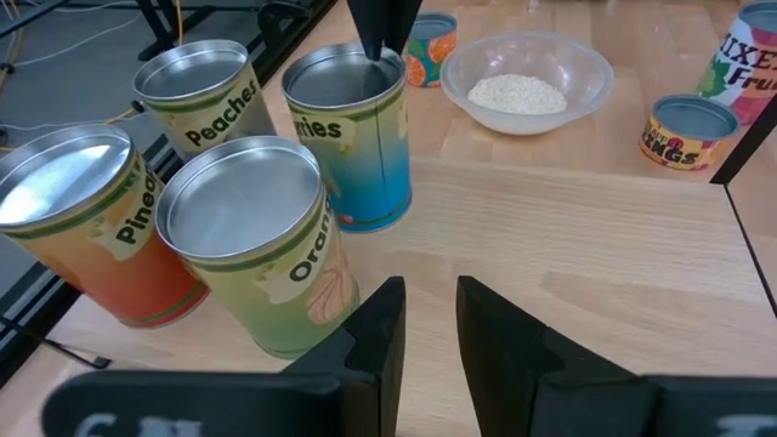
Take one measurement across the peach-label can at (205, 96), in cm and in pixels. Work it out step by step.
Real size ≈ 6.2 cm
Opposite edges: (154, 114), (256, 80)
Size in pixels = √((256 - 154)² + (114 - 80)²) = 108 px
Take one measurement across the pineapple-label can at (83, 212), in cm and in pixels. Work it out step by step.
Real size ≈ 11.3 cm
Opposite edges: (50, 132), (131, 326)
Size in pixels = √((131 - 50)² + (326 - 132)²) = 210 px
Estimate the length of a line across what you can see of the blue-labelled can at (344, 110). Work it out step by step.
Real size ≈ 11.3 cm
Opposite edges: (342, 44), (350, 230)
Size in pixels = √((350 - 342)² + (230 - 44)²) = 186 px
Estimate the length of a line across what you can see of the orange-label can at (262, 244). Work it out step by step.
Real size ≈ 6.0 cm
Opposite edges: (211, 291), (324, 190)
Size in pixels = √((324 - 211)² + (291 - 190)²) = 152 px
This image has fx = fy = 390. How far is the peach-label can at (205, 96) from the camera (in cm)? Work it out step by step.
Depth = focal length · real size / size in pixels = 390 · 6.2 / 108 = 22.4 cm
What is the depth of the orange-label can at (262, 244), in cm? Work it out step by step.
Depth = focal length · real size / size in pixels = 390 · 6.0 / 152 = 15.4 cm
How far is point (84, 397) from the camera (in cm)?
3.6
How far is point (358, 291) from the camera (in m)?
0.236
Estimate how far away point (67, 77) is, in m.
2.499
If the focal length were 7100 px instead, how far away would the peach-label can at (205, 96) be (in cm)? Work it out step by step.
Depth = focal length · real size / size in pixels = 7100 · 6.2 / 108 = 407.6 cm
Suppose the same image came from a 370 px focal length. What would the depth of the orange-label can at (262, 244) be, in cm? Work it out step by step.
Depth = focal length · real size / size in pixels = 370 · 6.0 / 152 = 14.6 cm
